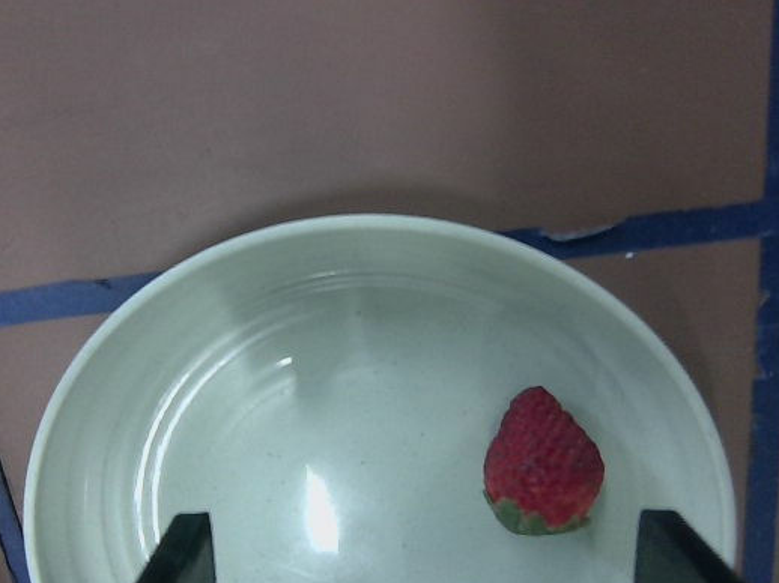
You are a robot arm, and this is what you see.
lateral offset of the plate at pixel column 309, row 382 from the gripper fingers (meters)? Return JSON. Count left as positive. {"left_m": 0.031}
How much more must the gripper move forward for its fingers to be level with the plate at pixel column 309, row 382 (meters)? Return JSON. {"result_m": 0.046}
